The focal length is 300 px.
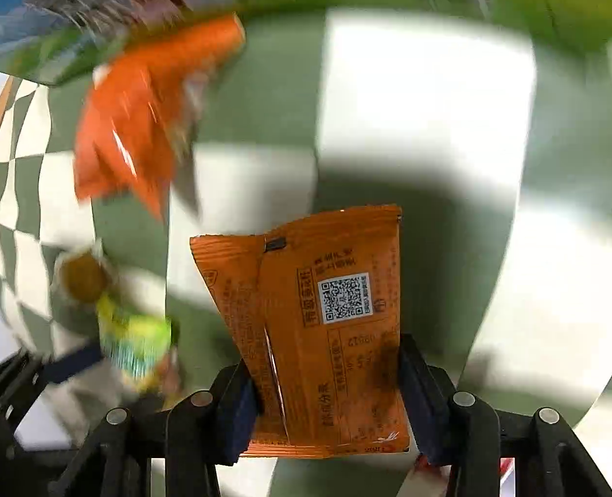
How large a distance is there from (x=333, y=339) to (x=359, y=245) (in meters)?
0.029

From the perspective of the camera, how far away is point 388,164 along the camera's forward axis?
91mm

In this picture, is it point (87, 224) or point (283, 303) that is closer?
point (283, 303)

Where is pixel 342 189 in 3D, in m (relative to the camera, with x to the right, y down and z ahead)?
(0.012, -0.020, 0.097)

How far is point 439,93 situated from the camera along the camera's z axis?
0.262ft

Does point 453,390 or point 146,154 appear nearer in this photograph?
point 453,390

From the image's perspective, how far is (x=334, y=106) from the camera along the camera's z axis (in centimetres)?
9.2

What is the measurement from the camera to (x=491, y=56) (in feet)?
0.231

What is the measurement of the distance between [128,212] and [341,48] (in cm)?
12.1

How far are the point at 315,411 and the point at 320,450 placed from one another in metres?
0.020

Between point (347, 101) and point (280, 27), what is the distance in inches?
1.62

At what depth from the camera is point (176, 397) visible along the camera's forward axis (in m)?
0.157

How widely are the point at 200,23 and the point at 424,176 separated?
0.322 ft

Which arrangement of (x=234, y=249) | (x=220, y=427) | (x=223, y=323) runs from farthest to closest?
(x=223, y=323) → (x=234, y=249) → (x=220, y=427)

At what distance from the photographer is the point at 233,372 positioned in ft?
0.293

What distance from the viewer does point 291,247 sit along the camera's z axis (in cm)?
8.3

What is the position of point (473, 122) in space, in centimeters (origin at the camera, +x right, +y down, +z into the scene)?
(5.2, -4.1, 7.8)

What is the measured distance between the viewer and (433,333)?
0.095 meters

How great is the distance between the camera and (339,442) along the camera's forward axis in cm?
9.1

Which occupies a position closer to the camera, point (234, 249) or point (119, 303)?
point (234, 249)

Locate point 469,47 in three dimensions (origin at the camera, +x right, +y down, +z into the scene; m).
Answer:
(0.052, -0.068, 0.072)

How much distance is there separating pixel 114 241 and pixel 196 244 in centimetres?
9.0

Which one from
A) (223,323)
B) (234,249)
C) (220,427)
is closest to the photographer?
(220,427)
